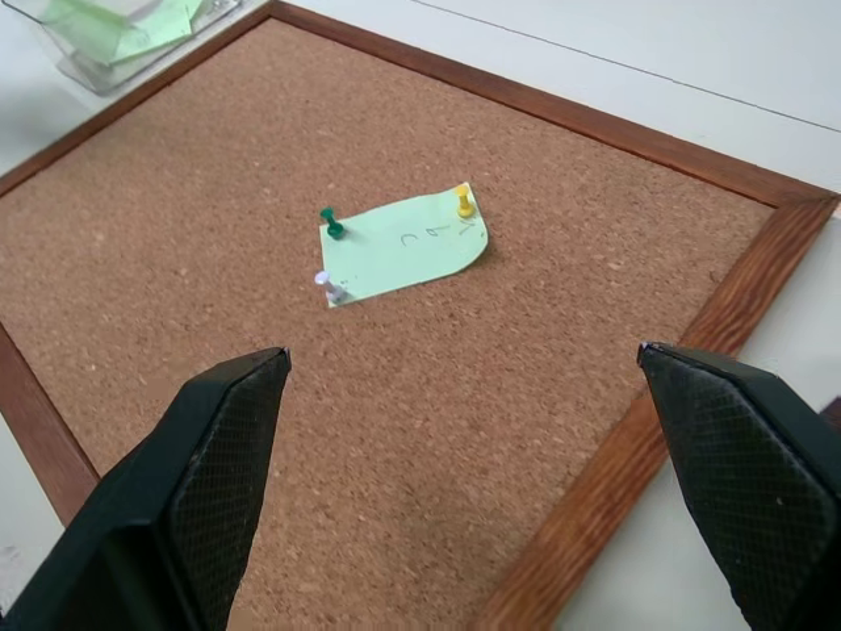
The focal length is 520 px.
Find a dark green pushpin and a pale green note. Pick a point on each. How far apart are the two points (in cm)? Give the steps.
Dark green pushpin: pixel (334, 229), depth: about 24.2 cm
Pale green note: pixel (410, 242), depth: about 23.5 cm
Offset in the image plane: about 3.6 cm
Depth offset = 24.2 - 23.5 = 0.7 cm
Total distance = sqrt(offset in the image plane^2 + depth offset^2) = sqrt(3.6^2 + 0.7^2) = 3.7 cm
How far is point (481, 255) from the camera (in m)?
0.23
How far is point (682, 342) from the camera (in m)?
0.18
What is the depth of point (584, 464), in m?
0.17
